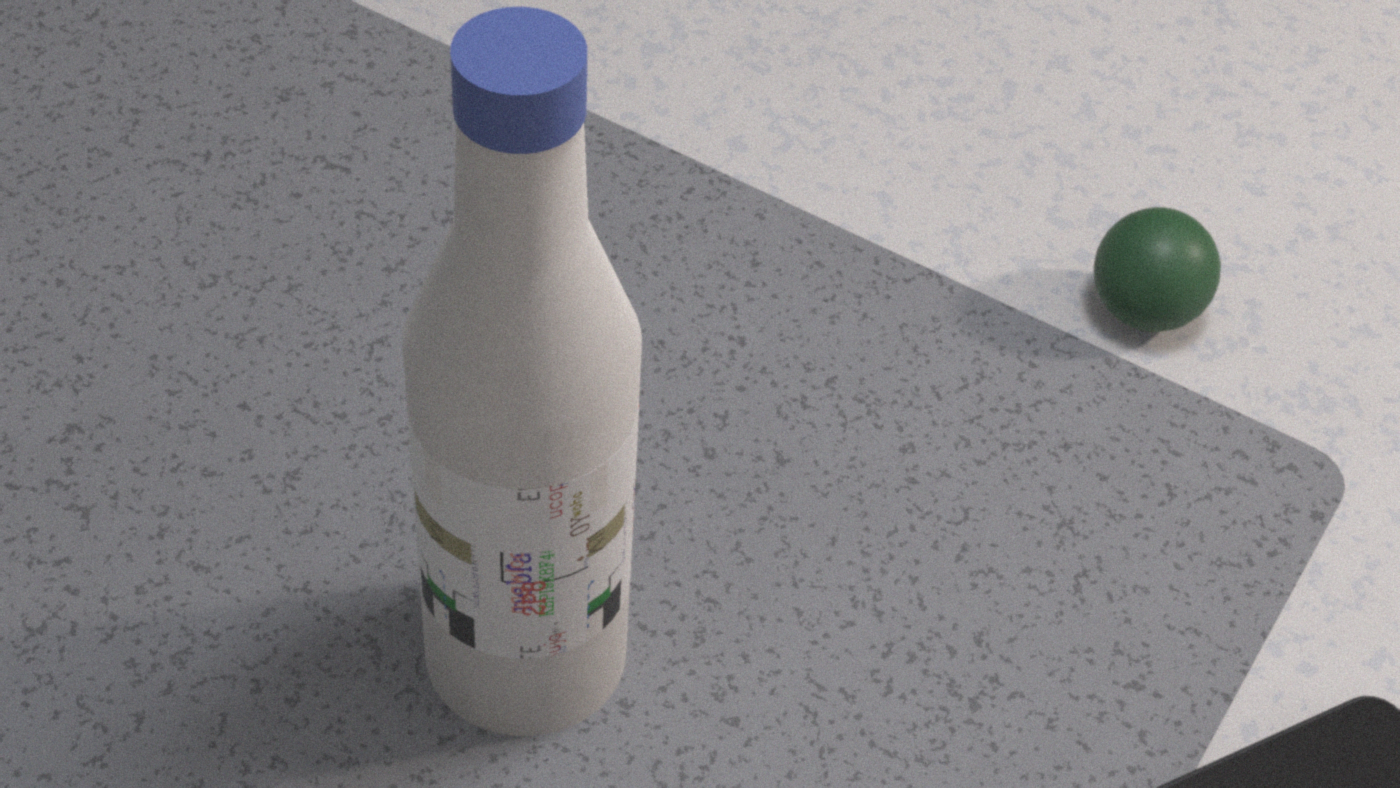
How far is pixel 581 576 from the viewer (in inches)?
22.44

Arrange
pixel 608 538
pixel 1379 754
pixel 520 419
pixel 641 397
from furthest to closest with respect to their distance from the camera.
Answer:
pixel 641 397 > pixel 1379 754 > pixel 608 538 > pixel 520 419

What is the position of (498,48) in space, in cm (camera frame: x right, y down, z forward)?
(-4.4, -7.5, 46.6)

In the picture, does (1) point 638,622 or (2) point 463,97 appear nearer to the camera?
(2) point 463,97

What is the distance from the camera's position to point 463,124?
47.1 centimetres

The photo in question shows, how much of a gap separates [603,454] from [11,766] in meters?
0.204

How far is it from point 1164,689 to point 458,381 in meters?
0.254

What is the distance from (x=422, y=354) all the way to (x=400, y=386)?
0.618ft

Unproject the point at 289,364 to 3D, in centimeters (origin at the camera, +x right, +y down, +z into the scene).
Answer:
(-13.7, -1.0, 71.0)

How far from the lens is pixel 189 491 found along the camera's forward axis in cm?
67.3

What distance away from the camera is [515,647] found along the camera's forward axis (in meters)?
0.586

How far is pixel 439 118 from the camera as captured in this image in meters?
0.794

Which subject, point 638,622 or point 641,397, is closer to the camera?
point 638,622

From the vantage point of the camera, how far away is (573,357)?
1.679ft

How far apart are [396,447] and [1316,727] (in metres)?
0.297

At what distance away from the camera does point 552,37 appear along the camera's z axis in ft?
1.542

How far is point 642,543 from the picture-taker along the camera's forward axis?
669mm
